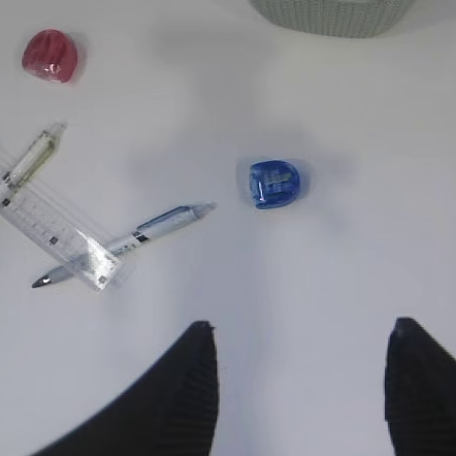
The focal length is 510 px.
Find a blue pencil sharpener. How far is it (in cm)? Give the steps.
Position in the image: (272, 185)
Edges: (248, 187), (302, 181)
Span in the image = √((302 − 248)² + (187 − 181)²) = 54 px
True span ≈ 4.3 cm
Depth = focal length × true span / span in the image = 510 × 4.3 / 54 = 40.6 cm
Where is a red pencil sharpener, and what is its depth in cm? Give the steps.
Position in the image: (50, 54)
Edges: (42, 78), (64, 33)
Span in the image = √((64 − 42)² + (78 − 33)²) = 50 px
True span ≈ 4.1 cm
Depth = focal length × true span / span in the image = 510 × 4.1 / 50 = 41.8 cm
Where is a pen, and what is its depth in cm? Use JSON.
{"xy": [127, 245], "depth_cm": 40.2}
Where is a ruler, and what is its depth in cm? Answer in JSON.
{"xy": [38, 219], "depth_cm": 41.3}
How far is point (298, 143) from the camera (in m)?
0.423
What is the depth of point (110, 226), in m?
0.413
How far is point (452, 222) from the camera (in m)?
0.412
